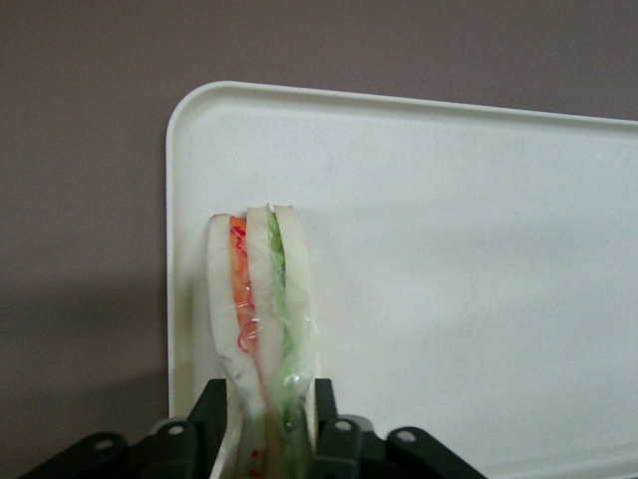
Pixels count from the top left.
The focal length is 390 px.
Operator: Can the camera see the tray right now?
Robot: yep
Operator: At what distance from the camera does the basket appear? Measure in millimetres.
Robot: basket not found
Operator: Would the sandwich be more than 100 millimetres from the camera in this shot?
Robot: yep
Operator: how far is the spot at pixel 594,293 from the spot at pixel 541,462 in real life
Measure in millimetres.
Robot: 130
